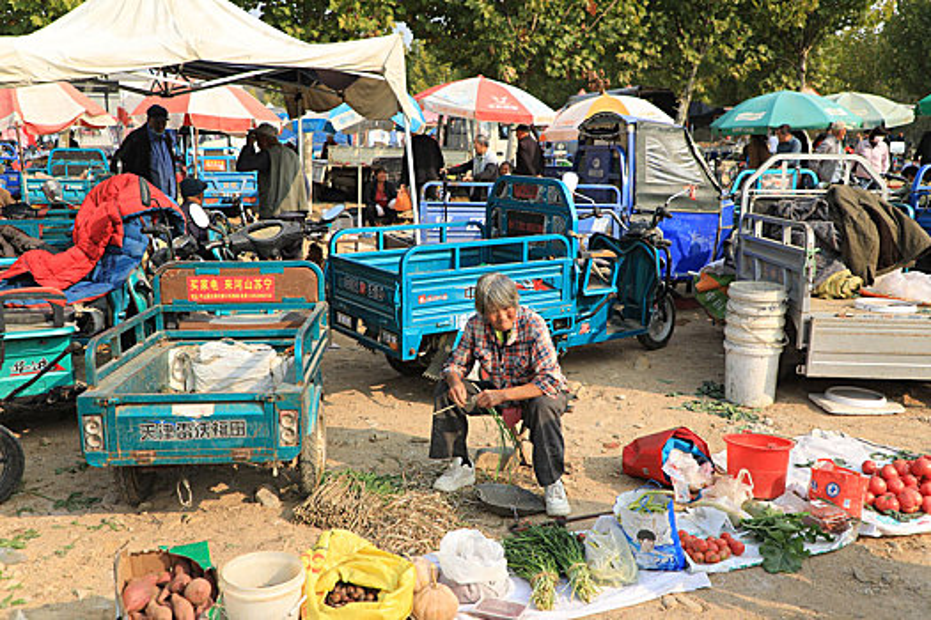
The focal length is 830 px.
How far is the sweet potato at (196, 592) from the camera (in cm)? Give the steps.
Endpoints: (198, 577), (198, 607)
Real span ~ 11.9 cm
Span in the image = 607 - 577 = 30 px
Distance from the camera = focal length * real span / span in the image = 830 * 11.9 / 30 = 329.2 cm
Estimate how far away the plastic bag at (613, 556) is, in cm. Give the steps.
Endpoints: (598, 518), (624, 586)
Real span ~ 36.0 cm
Span in the image = sqrt((624 - 598)**2 + (586 - 518)**2) = 73 px
Distance from the camera = focal length * real span / span in the image = 830 * 36.0 / 73 = 409.3 cm
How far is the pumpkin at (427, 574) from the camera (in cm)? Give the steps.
Endpoints: (420, 556), (420, 591)
Real span ~ 15.9 cm
Span in the image = 591 - 556 = 35 px
Distance from the camera = focal length * real span / span in the image = 830 * 15.9 / 35 = 377.1 cm
